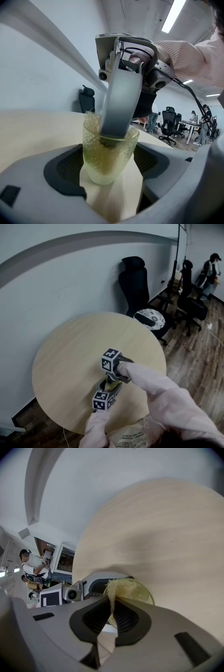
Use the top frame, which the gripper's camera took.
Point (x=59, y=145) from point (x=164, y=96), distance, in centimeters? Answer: 517.9 cm
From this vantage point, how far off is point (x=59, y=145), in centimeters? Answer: 14.4 cm
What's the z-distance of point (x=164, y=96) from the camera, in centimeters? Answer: 368.4 cm
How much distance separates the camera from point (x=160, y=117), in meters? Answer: 3.381 m
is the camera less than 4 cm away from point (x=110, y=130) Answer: no
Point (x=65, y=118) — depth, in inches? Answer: 14.3 in
